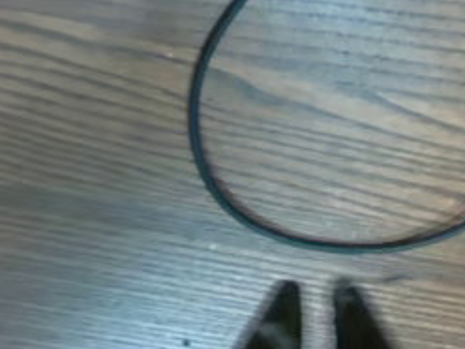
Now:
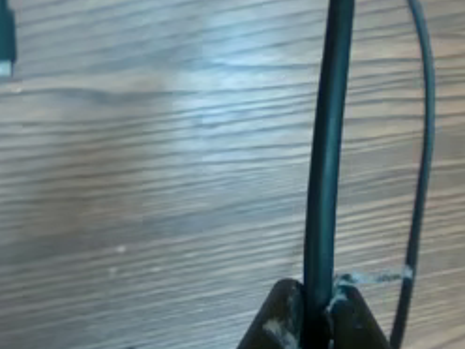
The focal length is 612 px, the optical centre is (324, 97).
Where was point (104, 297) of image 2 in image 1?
[179, 285]
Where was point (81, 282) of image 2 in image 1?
[164, 263]
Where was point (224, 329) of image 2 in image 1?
out of view
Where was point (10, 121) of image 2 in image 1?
[152, 83]
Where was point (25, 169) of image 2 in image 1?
[149, 137]
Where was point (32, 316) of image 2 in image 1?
[108, 277]
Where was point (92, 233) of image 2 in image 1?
[191, 221]
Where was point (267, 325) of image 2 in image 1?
on the gripper
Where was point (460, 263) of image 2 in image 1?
out of view
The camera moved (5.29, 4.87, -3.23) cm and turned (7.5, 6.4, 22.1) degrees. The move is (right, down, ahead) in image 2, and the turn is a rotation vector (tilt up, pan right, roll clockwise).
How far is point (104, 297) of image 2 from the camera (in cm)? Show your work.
In image 1: (179, 285)
Lens distortion: small
Corrected for the turn = (179, 285) rotated by (-7.5, -6.4, -22.1) degrees = (201, 441)
Parallax in y = 441 - 297 = 144 px
Pixels from centre = 441 - 97 = 344 px
Depth = (focal length * move down - pixels from centre * move ahead) / parallax = (612 * 4.87 - 344 * (-3.23)) / 144 = (2980.44 - (-1111.12)) / 144 = 4091.56 / 144 = 28.4 cm
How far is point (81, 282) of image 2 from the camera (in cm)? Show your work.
In image 1: (164, 263)
Lens distortion: small
Corrected for the turn = (164, 263) rotated by (-7.5, -6.4, -22.1) degrees = (177, 425)
Parallax in y = 425 - 282 = 143 px
Pixels from centre = 425 - 97 = 328 px
Depth = (focal length * move down - pixels from centre * move ahead) / parallax = (612 * 4.87 - 328 * (-3.23)) / 143 = (2980.44 - (-1059.44)) / 143 = 4039.88 / 143 = 28.3 cm
